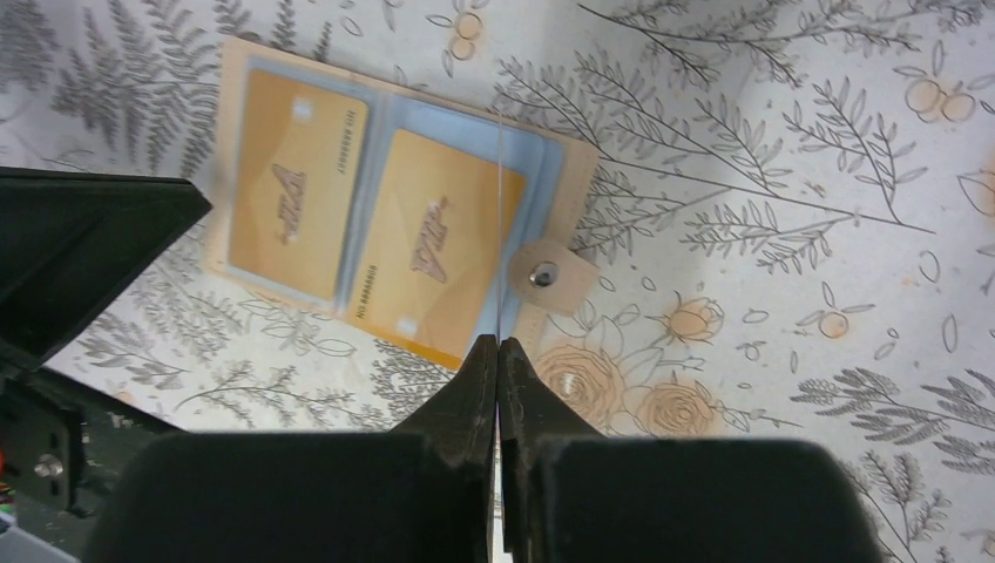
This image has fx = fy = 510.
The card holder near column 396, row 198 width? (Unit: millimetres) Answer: roughly 99 millimetres
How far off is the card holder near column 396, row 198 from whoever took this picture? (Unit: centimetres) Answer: roughly 20 centimetres
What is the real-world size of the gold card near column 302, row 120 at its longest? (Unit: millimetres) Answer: roughly 87 millimetres
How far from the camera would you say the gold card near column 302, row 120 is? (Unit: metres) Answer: roughly 0.20 metres
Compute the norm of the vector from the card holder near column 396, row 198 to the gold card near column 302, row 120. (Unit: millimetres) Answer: roughly 51 millimetres
